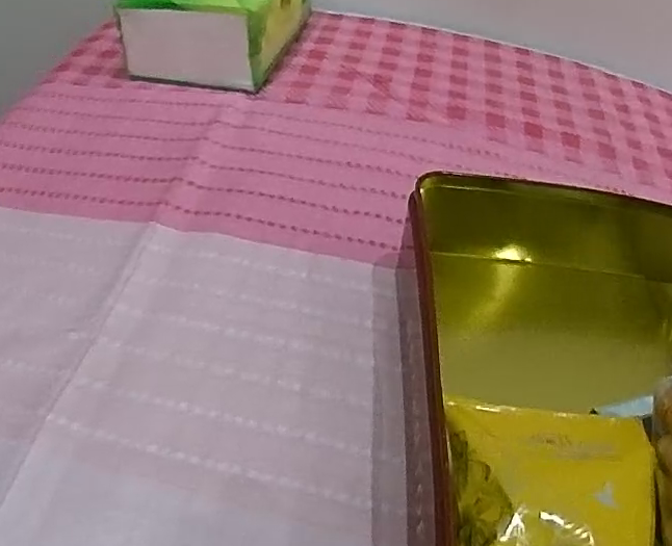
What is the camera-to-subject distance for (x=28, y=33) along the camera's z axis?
1.908 feet

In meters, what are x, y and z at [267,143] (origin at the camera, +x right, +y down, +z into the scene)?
(-0.037, -0.076, 0.364)

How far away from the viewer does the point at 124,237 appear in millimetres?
299

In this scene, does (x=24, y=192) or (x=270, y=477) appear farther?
(x=24, y=192)

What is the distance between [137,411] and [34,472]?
4.6cm

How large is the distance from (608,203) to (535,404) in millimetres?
101

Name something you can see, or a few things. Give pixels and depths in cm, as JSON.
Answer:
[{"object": "tin", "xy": [432, 443], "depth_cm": 18.0}]

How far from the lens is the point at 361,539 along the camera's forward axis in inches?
7.97

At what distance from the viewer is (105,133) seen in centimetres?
36.6

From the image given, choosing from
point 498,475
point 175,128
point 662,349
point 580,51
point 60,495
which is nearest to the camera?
point 498,475

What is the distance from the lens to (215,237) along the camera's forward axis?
303mm

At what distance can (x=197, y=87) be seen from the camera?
1.357ft

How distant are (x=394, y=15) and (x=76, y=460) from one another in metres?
0.441

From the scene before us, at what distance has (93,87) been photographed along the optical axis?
0.409 m

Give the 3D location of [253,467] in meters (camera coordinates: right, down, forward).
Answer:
(-0.029, 0.069, 0.218)

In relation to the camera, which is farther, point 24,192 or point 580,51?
point 580,51

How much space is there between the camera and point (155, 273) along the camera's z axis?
28.3 cm

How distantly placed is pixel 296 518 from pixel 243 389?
5.8cm
